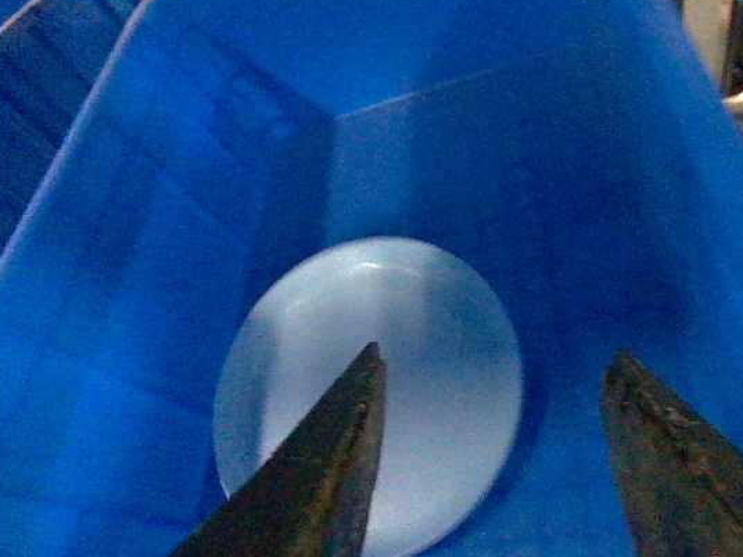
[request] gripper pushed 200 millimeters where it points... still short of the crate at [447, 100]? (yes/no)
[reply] Yes
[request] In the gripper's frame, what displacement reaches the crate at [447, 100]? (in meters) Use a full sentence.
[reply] In the gripper frame, the offset from the fingertips to the crate at [447, 100] is 0.011 meters left, 0.067 meters down and 0.398 meters forward.
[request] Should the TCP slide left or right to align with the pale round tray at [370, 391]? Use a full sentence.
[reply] With respect to the fingers, the pale round tray at [370, 391] is located on the left.
